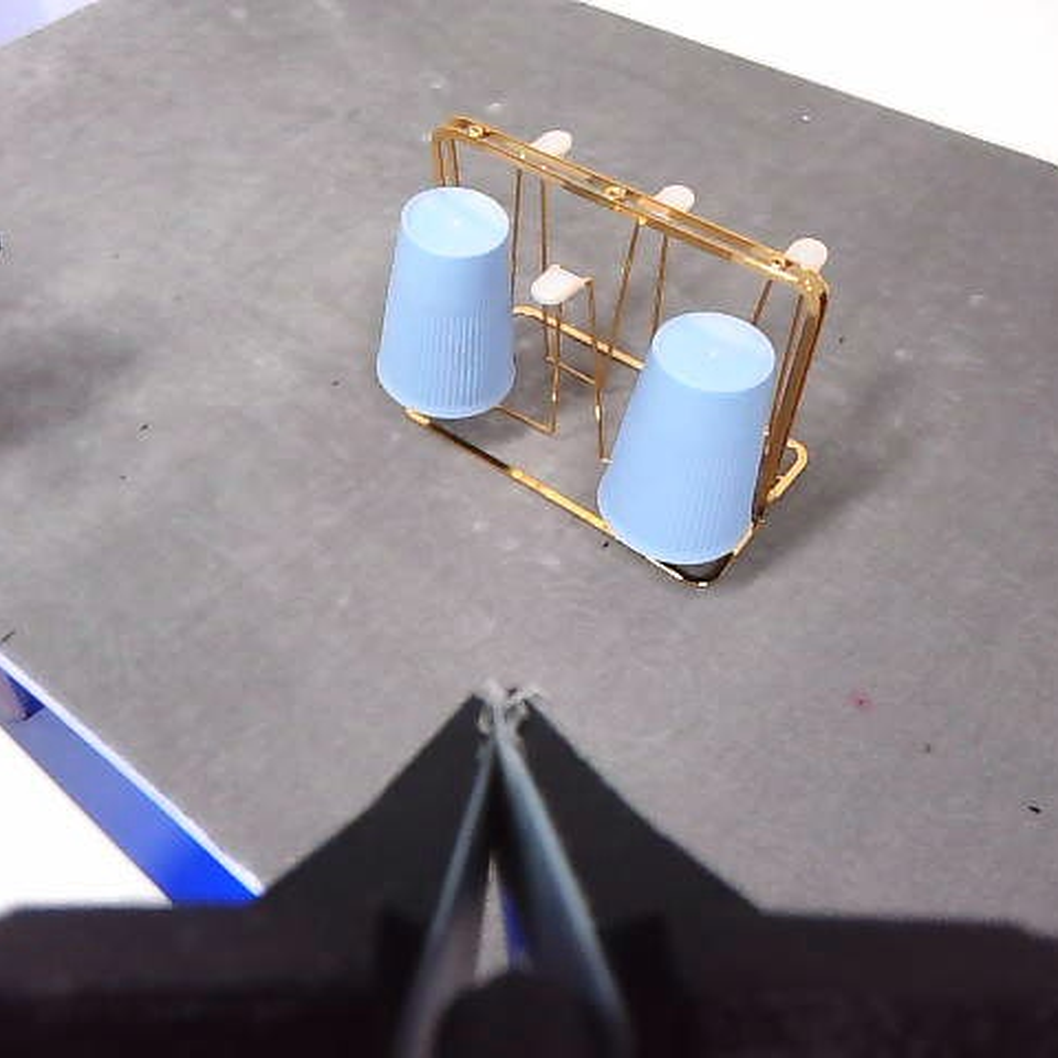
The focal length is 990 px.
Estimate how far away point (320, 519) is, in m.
0.575
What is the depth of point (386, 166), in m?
0.782
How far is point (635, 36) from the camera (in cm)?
89.7
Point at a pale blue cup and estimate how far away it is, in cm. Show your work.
Position in the image: (682, 474)
Opposite edges: (656, 559), (740, 320)
Size in the image = √((740 - 656)² + (559 - 320)²) = 253 px
Physical size ≈ 12.5 cm
Depth = focal length · physical size / size in the image = 990 · 12.5 / 253 = 48.9 cm
